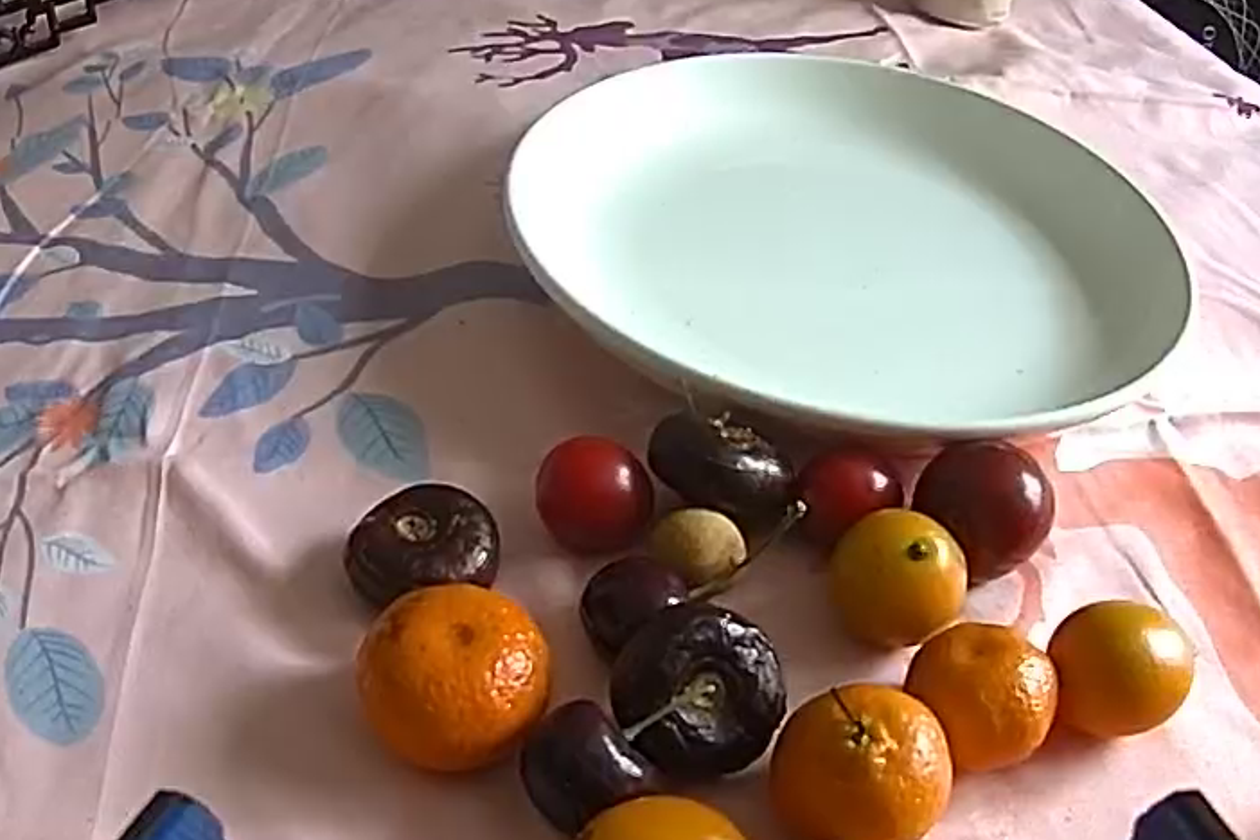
> If you numbered the smooth orange fruit at pixel column 457, row 668 and the dark purple fruit at pixel column 696, row 684 from left to right, which would get number 1: the smooth orange fruit at pixel column 457, row 668 or the dark purple fruit at pixel column 696, row 684?
the smooth orange fruit
> If I drag the smooth orange fruit at pixel column 457, row 668 straight toward the dark purple fruit at pixel column 696, row 684, which way does it move in the image, right or left?
right
